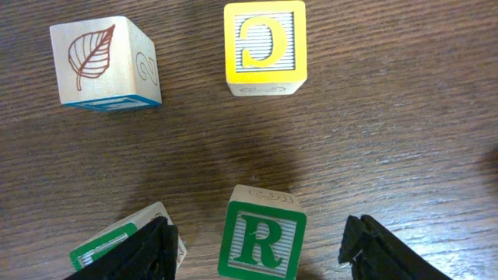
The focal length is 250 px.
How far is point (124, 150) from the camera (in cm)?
13.2
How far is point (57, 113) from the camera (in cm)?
13.3
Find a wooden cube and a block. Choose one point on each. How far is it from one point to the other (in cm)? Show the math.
Wooden cube: at (96, 247), depth ≈ 10.0 cm
Block: at (104, 50), depth ≈ 10.0 cm
Offset in the image plane ≈ 7.8 cm
Depth offset = 10.0 - 10.0 = 0.0 cm
Distance = sqrt(offset in the image plane^2 + depth offset^2) = sqrt(7.8^2 + 0.0^2) = 7.8 cm
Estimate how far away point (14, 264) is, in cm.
13.4
